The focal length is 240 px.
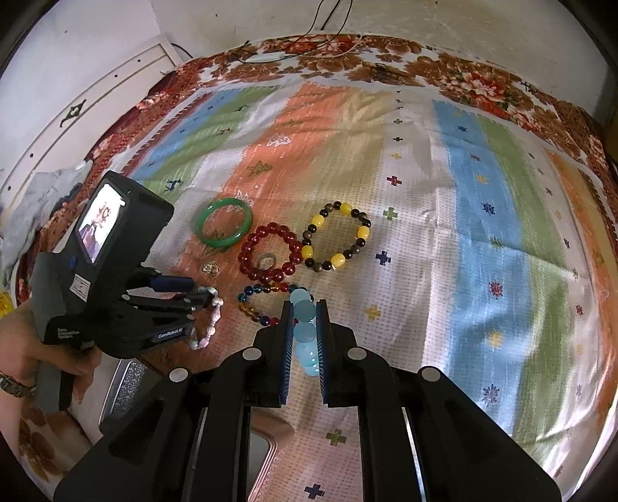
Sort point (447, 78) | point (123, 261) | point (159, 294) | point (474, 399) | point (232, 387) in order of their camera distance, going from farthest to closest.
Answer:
point (447, 78)
point (159, 294)
point (474, 399)
point (123, 261)
point (232, 387)

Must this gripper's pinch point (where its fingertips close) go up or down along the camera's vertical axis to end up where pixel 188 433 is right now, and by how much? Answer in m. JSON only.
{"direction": "down", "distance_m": 0.018}

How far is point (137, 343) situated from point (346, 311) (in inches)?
6.76

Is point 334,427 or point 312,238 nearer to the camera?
point 334,427

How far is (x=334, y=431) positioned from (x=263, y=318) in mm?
120

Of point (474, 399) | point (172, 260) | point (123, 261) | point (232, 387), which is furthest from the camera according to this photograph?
point (172, 260)

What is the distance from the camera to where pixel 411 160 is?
0.299 m

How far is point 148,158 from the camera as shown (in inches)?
16.05

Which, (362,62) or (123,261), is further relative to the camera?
(362,62)

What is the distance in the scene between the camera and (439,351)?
0.177m

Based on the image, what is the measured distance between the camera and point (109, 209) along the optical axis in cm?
9.7

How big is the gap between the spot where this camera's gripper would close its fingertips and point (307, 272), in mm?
108

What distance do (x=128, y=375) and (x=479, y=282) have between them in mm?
347

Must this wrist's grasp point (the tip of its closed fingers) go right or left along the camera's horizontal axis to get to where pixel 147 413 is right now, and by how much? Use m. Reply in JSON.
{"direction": "left", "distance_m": 0.049}

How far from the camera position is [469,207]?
0.812 ft

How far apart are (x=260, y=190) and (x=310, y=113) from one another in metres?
0.217

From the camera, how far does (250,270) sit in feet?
0.787

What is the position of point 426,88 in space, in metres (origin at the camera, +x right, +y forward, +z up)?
(0.302, 0.442, 0.421)

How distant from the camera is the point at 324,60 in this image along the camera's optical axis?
22.02 inches

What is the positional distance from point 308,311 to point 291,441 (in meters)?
0.127

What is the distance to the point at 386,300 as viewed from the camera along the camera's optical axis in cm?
20.9

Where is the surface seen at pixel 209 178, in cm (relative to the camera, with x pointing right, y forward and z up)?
(-15.1, 33.0, 11.4)

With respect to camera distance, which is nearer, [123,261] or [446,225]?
[123,261]

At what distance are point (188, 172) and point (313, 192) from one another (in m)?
0.223

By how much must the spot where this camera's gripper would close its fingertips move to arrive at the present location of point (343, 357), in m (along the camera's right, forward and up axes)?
(0.011, -0.052, 0.000)

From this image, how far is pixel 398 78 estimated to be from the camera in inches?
18.66

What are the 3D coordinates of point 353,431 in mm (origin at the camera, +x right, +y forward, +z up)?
(37, 149, -144)
